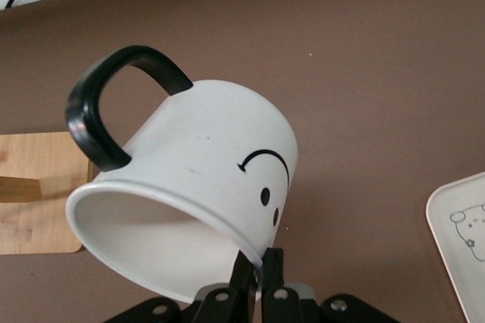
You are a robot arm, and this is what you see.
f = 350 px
> Judging by the image, how wide do you think the cup at [193, 193] is in millimeters? No need to be exact.
90 mm
> Give me the depth of the cup at [193, 193]. Report lengths in millimeters. No need to be exact.
128 mm
